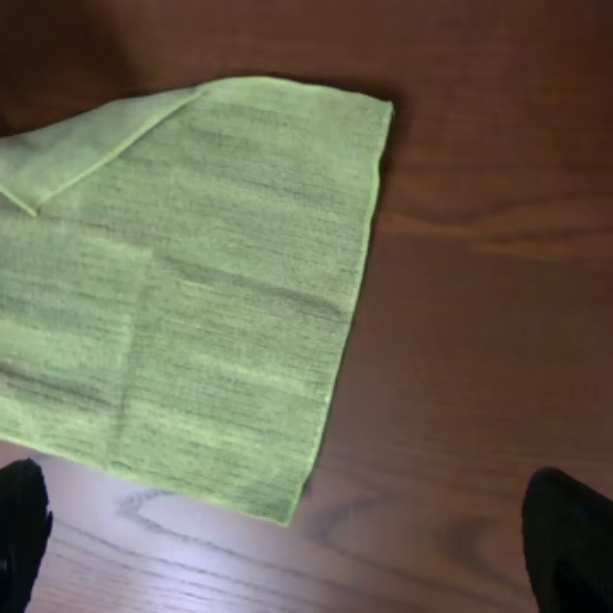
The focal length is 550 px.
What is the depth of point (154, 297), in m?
0.404
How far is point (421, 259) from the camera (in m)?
0.380
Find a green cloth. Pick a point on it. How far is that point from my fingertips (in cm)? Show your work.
Where the fingertips would meet: at (279, 506), depth ≈ 9.5 cm
Green cloth: at (155, 283), depth ≈ 40.3 cm
Ahead = object depth - fingertip depth = 40.3 - 9.5 = 30.8 cm
Right of the fingertips ≈ -9.1 cm
Down from the fingertips ≈ -5.0 cm
Total distance = √(ahead² + right² + down²) = √(30.8² + (-9.1)² + (-5.0)²) = 32.5 cm
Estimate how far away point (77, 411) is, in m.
0.410
